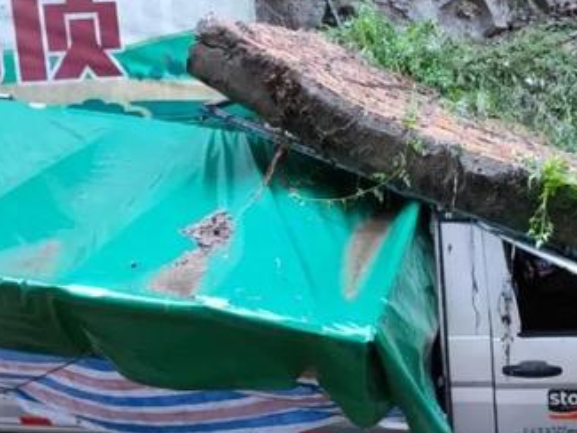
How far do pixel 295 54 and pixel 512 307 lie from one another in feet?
4.95

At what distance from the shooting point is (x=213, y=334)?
297 cm

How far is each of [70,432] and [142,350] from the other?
1150 millimetres

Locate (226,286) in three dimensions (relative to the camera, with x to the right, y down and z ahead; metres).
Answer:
(-0.20, 0.23, 3.07)

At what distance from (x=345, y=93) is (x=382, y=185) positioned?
453 millimetres

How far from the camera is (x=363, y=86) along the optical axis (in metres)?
4.33

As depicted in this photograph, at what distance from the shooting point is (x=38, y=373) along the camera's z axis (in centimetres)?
360

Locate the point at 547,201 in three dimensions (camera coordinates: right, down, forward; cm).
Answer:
(100, -6, 350)

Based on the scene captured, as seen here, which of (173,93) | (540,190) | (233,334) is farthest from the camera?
(173,93)

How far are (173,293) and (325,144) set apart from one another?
3.58 ft

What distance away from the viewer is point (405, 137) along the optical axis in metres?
3.67

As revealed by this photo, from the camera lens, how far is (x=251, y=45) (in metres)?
3.90

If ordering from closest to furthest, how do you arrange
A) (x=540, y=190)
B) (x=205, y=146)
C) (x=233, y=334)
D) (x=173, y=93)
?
(x=233, y=334)
(x=540, y=190)
(x=205, y=146)
(x=173, y=93)

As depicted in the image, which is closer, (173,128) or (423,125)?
(423,125)

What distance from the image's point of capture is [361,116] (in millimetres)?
3718

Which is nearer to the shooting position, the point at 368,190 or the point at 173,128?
the point at 368,190

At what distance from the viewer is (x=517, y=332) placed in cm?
373

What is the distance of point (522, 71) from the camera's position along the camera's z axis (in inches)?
271

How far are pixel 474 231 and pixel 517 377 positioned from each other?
2.01 ft

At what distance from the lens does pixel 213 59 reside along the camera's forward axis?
3931mm

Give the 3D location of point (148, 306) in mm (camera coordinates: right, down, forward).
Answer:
(-431, 275, 2939)

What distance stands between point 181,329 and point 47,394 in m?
0.97

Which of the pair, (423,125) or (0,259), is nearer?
(0,259)
